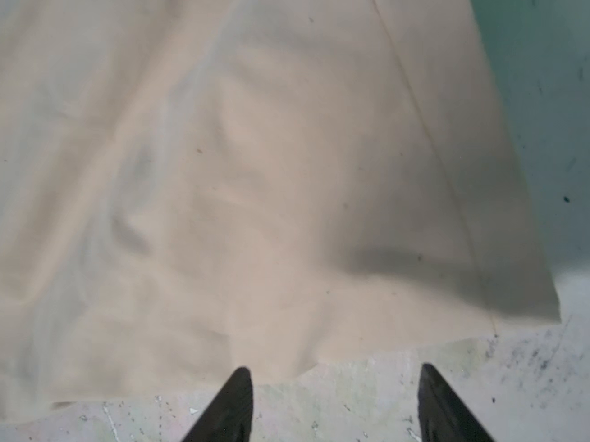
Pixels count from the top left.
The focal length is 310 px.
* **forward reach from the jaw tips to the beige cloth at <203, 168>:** 6.5 cm
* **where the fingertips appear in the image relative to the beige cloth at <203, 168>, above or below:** Below
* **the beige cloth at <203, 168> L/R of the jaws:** Left
